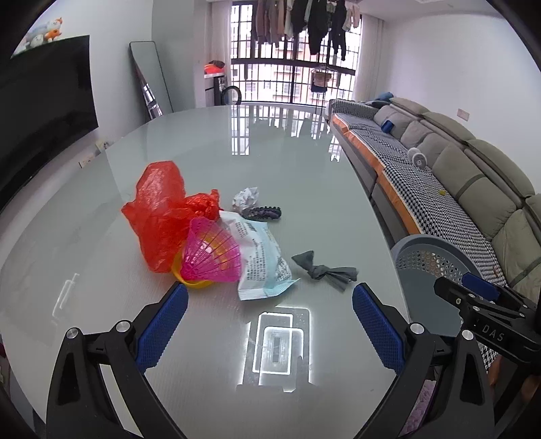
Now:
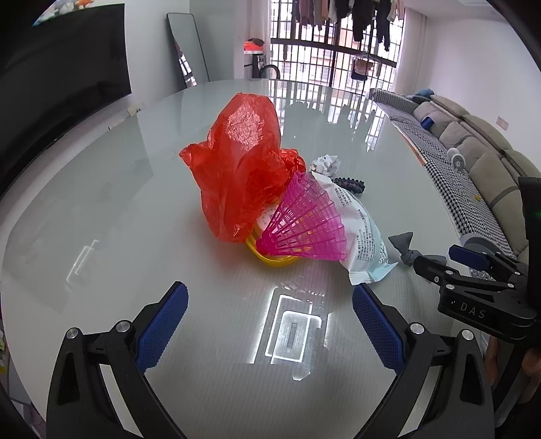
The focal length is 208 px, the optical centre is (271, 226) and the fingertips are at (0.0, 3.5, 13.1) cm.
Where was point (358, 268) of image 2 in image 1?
[250, 287]
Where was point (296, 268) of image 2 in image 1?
[214, 288]
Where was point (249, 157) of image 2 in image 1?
[156, 214]
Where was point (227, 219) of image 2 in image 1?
[149, 258]
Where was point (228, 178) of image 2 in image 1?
[146, 229]
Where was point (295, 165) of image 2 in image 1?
[208, 207]
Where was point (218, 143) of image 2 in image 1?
[140, 203]
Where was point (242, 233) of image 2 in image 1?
[164, 266]
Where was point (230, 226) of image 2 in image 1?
[152, 262]
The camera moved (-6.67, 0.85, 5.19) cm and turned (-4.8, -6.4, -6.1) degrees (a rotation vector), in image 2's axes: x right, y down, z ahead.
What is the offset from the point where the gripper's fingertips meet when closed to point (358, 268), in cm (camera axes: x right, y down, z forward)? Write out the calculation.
Same point in image 1: (250, 287)
Lens distortion: too large to triangulate
Depth ≈ 13.9 cm
Right of the camera ≈ 6.3 cm
Down from the camera ≈ 3.1 cm
Offset = (right, down, depth) - fingertips = (6.3, 3.1, 13.9) - (0.0, 3.5, 13.1) = (6.3, -0.4, 0.8) cm
If I closed now, would that point be between the fingertips? no
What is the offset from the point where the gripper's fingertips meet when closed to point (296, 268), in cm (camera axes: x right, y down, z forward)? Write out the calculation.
Same point in image 1: (214, 288)
Lens distortion: too large to triangulate
Depth ≈ 17.8 cm
Right of the camera = (x - centre x) × depth / focal length = (296 - 271) × 17.8 / 208 = 2.1 cm
Down from the camera = (y - centre y) × depth / focal length = (268 - 226) × 17.8 / 208 = 3.6 cm
Offset = (right, down, depth) - fingertips = (2.1, 3.6, 17.8) - (0.0, 3.5, 13.1) = (2.1, 0.1, 4.7) cm
If I closed now, would that point be between the fingertips? no
